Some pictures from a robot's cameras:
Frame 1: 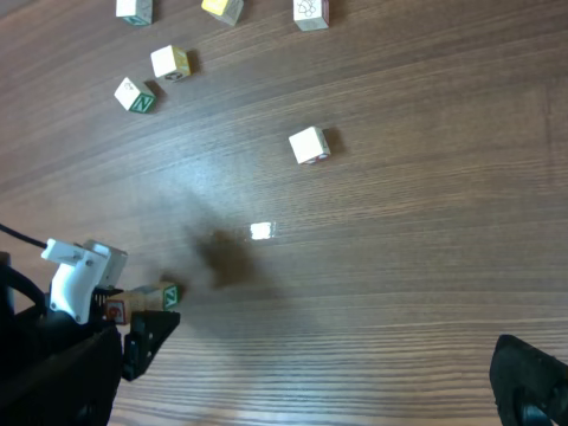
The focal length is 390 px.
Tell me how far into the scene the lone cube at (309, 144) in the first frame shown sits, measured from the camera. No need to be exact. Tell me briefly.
Looks like 40 cm.

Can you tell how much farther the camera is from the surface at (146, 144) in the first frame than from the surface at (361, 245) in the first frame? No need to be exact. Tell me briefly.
The gap is 10 cm.

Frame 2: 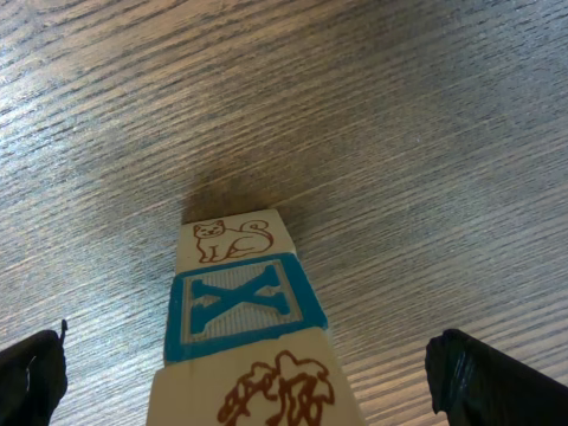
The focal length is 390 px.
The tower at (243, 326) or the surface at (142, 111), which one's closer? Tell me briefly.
Looks like the tower at (243, 326).

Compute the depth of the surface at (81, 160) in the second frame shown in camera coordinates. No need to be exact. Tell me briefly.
Roughly 11 cm from the viewpoint.

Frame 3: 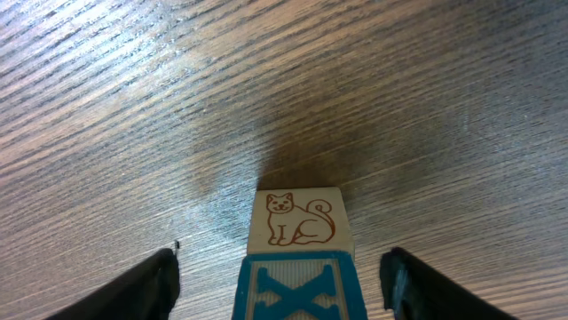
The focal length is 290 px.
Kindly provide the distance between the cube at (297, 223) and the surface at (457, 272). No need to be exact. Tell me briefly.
Around 9 cm.

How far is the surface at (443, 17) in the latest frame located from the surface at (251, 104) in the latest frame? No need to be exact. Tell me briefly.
My estimate is 6 cm.

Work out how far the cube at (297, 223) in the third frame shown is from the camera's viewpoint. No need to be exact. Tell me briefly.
9 cm or so.

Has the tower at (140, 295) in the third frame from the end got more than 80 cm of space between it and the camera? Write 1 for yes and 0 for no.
0

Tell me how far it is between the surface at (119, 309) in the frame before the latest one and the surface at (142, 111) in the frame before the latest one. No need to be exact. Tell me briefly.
Just about 7 cm.

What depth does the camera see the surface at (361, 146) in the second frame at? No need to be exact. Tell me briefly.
About 12 cm.

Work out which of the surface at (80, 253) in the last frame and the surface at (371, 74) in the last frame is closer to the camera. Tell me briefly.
The closer one is the surface at (371, 74) in the last frame.

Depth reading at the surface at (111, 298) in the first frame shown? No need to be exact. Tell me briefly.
Somewhere near 42 cm.

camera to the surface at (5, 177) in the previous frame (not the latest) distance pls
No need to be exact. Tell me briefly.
The depth is 10 cm.

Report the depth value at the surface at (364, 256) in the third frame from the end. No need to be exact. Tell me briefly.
The depth is 42 cm.

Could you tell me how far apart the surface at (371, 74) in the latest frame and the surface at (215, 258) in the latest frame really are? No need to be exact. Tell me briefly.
It comes to 10 cm.

